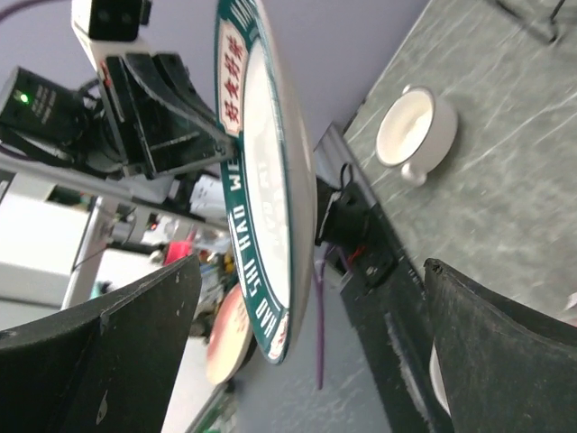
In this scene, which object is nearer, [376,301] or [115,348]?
[115,348]

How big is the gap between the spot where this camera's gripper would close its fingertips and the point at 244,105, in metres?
0.157

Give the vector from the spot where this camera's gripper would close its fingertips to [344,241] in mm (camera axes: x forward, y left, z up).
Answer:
(406, -73, -17)

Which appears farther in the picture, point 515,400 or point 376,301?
point 376,301

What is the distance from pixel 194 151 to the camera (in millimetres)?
318

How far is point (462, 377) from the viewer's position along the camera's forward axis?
3.88 inches

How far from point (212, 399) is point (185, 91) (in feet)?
2.424

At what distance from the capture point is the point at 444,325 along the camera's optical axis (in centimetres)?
11.4

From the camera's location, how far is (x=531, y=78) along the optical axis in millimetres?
394

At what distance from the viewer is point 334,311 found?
58.6 centimetres

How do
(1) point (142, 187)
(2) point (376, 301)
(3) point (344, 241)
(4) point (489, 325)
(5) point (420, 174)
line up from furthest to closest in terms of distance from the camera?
1. (1) point (142, 187)
2. (3) point (344, 241)
3. (2) point (376, 301)
4. (5) point (420, 174)
5. (4) point (489, 325)

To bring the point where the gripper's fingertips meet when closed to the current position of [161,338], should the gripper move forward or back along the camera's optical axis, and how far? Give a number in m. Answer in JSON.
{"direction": "back", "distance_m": 0.033}

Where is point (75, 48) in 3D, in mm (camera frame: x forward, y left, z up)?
(678, 352, 279)

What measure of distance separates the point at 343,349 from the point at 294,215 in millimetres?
459

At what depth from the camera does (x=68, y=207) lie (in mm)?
3468

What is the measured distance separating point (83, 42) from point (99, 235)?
25.55 inches

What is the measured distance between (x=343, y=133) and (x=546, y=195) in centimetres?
47.4

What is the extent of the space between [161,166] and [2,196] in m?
0.697

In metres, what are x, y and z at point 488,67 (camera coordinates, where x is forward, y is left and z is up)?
(0.457, -0.246, 0.184)

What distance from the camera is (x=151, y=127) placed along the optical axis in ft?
1.071

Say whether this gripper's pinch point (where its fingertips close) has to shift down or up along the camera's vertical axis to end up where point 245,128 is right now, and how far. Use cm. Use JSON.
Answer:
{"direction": "up", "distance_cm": 8.0}

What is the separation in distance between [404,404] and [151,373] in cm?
37.8

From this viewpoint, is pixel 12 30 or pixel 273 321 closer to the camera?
pixel 273 321

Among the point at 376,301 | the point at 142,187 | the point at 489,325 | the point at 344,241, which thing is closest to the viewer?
the point at 489,325

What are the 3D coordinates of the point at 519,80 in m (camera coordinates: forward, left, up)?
(0.408, -0.256, 0.151)

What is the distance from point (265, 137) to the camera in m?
0.251

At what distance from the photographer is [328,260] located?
644mm
